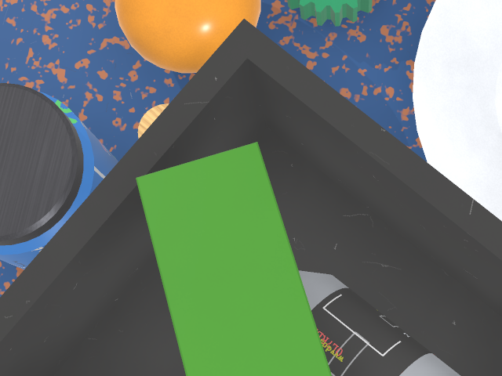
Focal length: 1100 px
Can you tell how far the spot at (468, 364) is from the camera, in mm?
539
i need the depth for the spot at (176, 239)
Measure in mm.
419
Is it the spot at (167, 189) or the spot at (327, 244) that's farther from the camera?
spot at (327, 244)
